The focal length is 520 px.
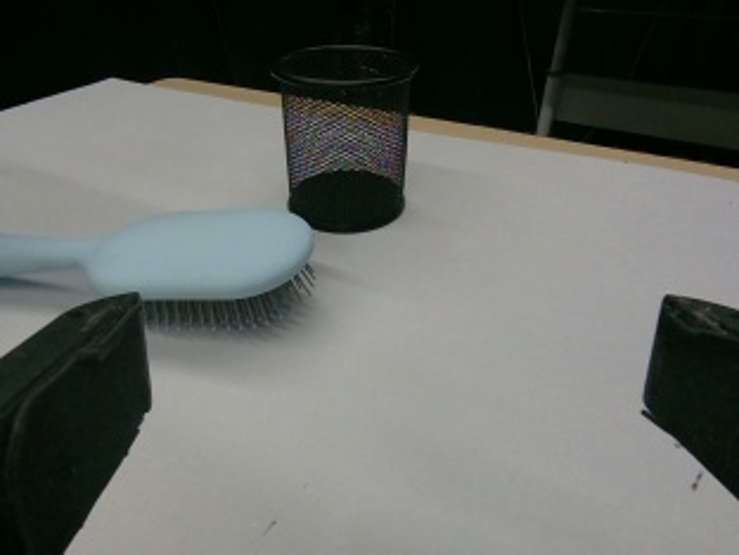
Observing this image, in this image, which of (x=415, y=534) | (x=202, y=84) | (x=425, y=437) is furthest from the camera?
(x=202, y=84)

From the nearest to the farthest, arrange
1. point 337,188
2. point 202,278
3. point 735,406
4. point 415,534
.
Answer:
point 735,406 < point 415,534 < point 202,278 < point 337,188

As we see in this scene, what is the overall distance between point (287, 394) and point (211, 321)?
67mm

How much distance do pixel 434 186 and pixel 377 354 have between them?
0.185m

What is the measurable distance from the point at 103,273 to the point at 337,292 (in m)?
0.120

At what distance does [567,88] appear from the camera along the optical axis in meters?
1.646

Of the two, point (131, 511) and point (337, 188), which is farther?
point (337, 188)

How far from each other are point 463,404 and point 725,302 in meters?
0.168

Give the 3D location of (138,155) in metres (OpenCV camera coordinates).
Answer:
(-0.203, -0.107, 0.442)

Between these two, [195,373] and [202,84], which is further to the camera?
[202,84]

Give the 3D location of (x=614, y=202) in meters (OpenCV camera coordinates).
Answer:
(0.174, -0.053, 0.373)

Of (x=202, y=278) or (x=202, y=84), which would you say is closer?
(x=202, y=278)

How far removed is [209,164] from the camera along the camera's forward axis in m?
0.425

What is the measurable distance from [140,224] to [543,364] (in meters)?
0.220

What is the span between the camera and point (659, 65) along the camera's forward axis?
5.253 ft

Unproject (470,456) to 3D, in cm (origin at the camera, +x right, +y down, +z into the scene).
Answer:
(3.9, 7.0, 20.4)

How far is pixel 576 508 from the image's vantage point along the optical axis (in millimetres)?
188

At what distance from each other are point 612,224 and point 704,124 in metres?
1.505

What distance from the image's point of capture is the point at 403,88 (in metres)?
0.301

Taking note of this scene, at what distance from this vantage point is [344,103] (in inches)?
11.29

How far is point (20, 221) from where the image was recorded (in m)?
0.349

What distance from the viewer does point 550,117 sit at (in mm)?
1634

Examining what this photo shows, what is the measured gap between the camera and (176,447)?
8.10 inches
